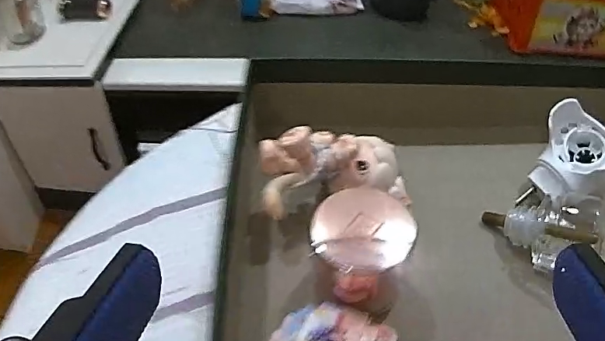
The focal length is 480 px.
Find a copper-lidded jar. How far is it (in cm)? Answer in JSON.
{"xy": [362, 240], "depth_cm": 19.7}
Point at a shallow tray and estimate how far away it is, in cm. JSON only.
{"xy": [480, 325], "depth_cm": 21.8}
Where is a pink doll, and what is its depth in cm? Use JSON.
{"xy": [333, 166], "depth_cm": 23.5}
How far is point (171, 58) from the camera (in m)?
0.885
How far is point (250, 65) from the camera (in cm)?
27.8
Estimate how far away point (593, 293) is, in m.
0.086
